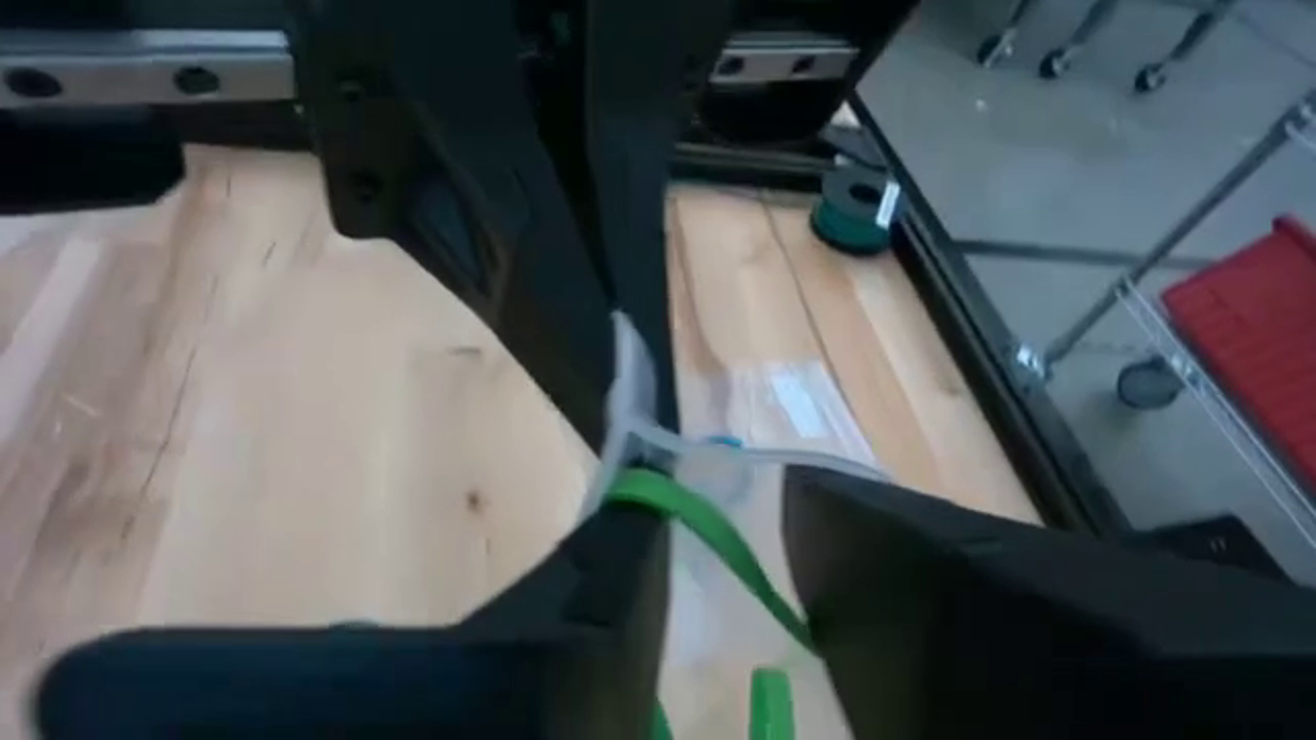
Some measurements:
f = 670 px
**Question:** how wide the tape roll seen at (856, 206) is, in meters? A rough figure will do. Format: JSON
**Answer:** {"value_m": 0.05}

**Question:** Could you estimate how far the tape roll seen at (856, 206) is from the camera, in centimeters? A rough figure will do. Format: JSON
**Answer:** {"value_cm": 49}

